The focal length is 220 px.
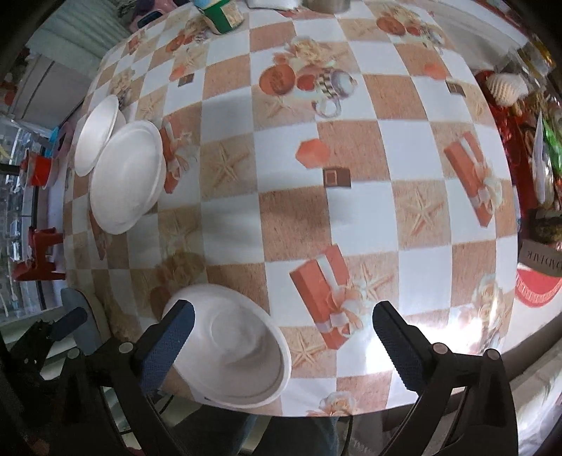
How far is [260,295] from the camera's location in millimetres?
207

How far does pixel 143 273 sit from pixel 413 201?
317 millimetres

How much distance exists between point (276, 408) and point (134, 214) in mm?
280

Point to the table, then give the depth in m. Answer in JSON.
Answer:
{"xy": [299, 210], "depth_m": 0.199}

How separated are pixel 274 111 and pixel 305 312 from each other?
206 millimetres

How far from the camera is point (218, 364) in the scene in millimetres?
203

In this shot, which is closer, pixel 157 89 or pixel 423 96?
pixel 423 96

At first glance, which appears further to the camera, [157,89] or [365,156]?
[157,89]

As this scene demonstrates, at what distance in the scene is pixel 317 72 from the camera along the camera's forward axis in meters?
0.19

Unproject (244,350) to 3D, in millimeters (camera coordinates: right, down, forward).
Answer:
(-41, 120, 209)

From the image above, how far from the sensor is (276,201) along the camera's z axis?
20.2 cm

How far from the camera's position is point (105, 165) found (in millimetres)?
204

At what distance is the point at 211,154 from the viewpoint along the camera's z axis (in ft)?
0.70

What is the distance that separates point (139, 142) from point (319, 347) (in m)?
0.33

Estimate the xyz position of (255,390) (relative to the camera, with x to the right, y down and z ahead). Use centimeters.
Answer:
(-2.6, 14.2, 16.6)

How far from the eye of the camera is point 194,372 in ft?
0.60

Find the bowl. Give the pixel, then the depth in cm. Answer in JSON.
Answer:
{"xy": [126, 175], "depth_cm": 23.6}

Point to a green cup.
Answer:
(221, 13)

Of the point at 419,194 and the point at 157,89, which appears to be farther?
the point at 157,89

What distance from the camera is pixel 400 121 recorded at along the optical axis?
0.581 ft
